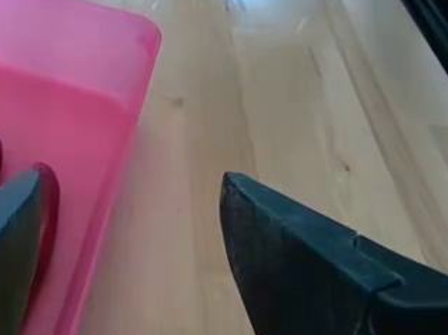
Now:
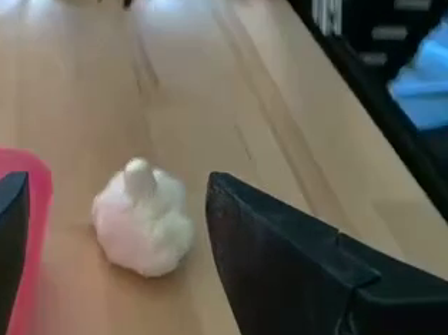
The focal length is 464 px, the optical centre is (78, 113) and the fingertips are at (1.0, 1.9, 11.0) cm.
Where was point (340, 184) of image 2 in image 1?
[400, 107]
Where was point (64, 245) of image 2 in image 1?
[158, 109]
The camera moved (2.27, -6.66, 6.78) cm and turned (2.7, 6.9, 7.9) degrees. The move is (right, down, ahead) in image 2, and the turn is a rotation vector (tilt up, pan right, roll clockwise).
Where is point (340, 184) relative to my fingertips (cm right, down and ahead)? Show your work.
Same point in image 1: (400, 107)
Lens distortion: small
With the camera's turn undone = (400, 107) rotated by (-2.7, -6.9, -7.9) degrees = (321, 91)
Shift in y = 91 - 184 = -93 px
Pixels from centre = 91 - 113 = -22 px
Depth = (focal length * move down - pixels from centre * move ahead) / shift = (464 * (-6.66) - (-22) * 6.78) / (-93) = (-3090.24 - (-149.16)) / (-93) = -2941.08 / (-93) = 31.6 cm
Right of the camera ≈ 18.0 cm
Down from the camera ≈ 4.9 cm
From the fingertips = (right, down, depth) - fingertips = (18.0, 4.9, 31.6) - (1.0, 1.9, 11.0) = (17.0, 3.0, 20.6) cm
If I closed now, would that point be between the fingertips? no
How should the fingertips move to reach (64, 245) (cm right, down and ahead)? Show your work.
Same point in image 1: (158, 109)
Lens distortion: small
With the camera's turn undone = (158, 109) rotated by (-2.7, -6.9, -7.9) degrees = (102, 124)
Shift in y = 124 - 245 = -121 px
Pixels from centre = 124 - 113 = 11 px
Depth = (focal length * move down - pixels from centre * move ahead) / shift = (464 * (-6.66) - 11 * 6.78) / (-121) = (-3090.24 - 74.58) / (-121) = -3164.82 / (-121) = 26.2 cm
Right of the camera = (x - centre x) * depth / focal length = (64 - 78) * 26.2 / 464 = -0.8 cm
Down from the camera = (y - centre y) * depth / focal length = (245 - 113) * 26.2 / 464 = 7.5 cm
From the fingertips = (right, down, depth) - fingertips = (-0.8, 7.5, 26.2) - (1.0, 1.9, 11.0) = (-1.8, 5.6, 15.2) cm
If I closed now, would that point be between the fingertips? no
